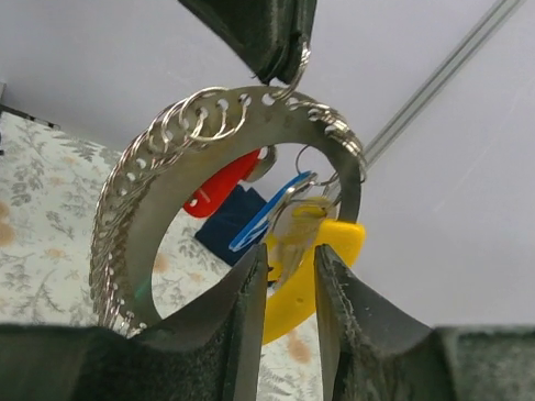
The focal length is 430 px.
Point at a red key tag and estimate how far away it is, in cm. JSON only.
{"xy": [218, 188], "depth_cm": 15.5}
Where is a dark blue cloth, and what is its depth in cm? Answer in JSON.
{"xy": [242, 204], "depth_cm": 83.3}
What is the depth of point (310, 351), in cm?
69.9
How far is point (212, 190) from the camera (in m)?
0.155
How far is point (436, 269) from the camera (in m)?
0.834
